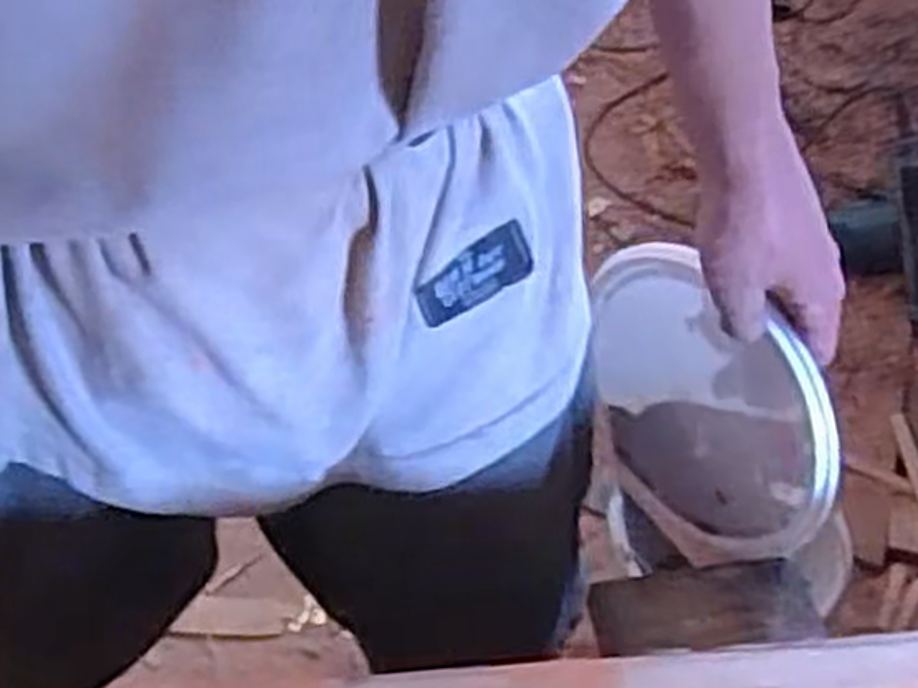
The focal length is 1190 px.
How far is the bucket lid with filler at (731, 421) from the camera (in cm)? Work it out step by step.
Opposite edges: (672, 242), (757, 560)
Physical size ≈ 18.7 cm
Size in the image = √((757 - 672)² + (560 - 242)²) = 329 px
Depth = focal length × physical size / size in the image = 1190 × 18.7 / 329 = 67.6 cm
